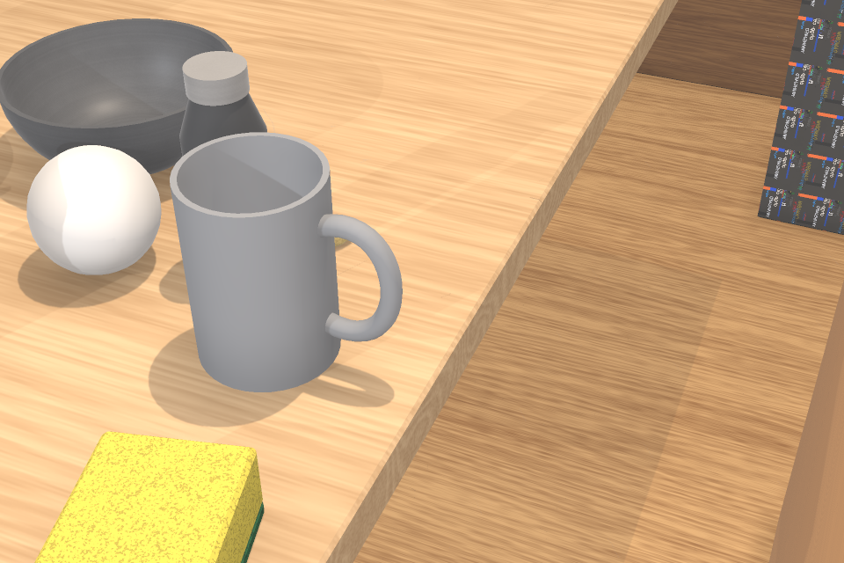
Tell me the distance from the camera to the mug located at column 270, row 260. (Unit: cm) Close to 48.9 cm.
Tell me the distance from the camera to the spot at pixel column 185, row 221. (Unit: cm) Close to 48.9 cm.
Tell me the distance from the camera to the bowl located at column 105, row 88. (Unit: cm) Close to 72.9 cm.
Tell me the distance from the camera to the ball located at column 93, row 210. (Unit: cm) Close to 56.2 cm.
